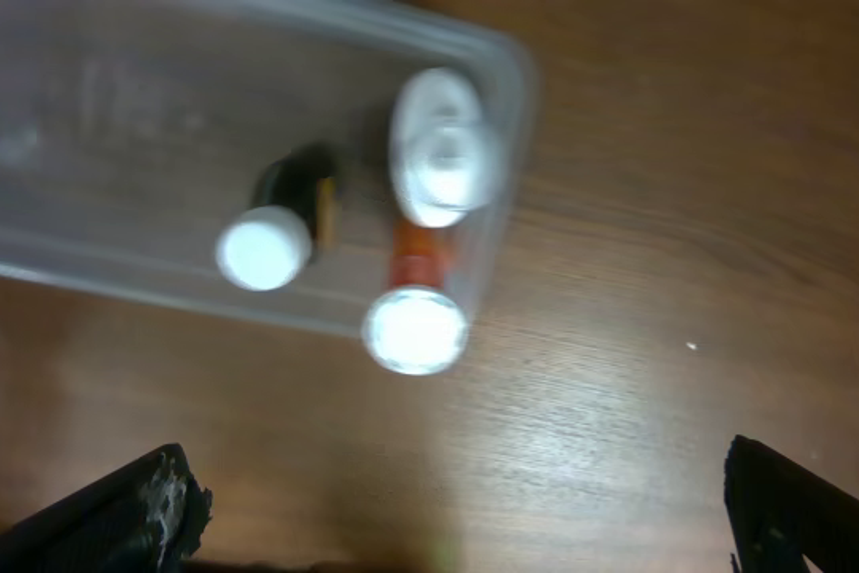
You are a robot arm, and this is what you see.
Q: Sideways move to line up with the container at pixel <120, 104>, please. Use millimetres.
A: 178 mm to the left
Q: How far to go forward till I'm level with the container at pixel <120, 104> (millimetres)?
A: 225 mm
Q: Please tell me if, in the camera image, the end effector must shift up or down to be aimed at the container at pixel <120, 104>.
A: up
